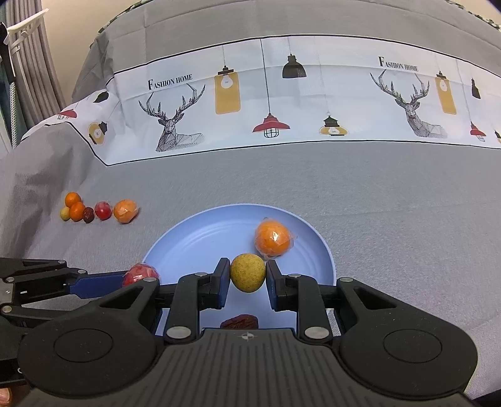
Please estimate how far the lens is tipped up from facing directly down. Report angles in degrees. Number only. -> 51
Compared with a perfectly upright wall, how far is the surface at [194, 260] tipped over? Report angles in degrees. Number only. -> 87
